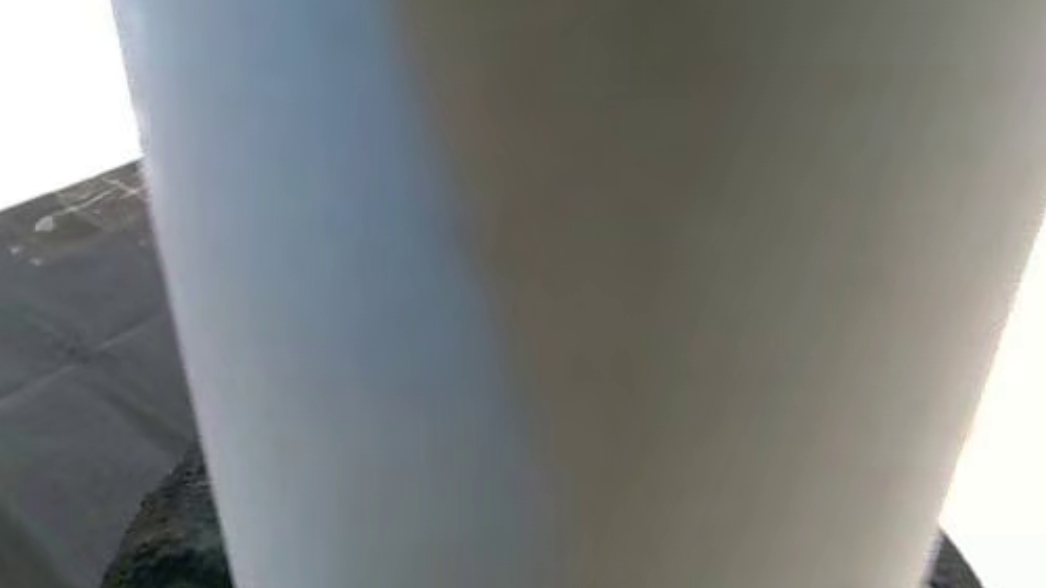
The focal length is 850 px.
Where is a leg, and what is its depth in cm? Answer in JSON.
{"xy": [590, 258], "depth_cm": 4.3}
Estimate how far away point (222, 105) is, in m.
0.046
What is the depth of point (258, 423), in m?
0.054
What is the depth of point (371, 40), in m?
0.041
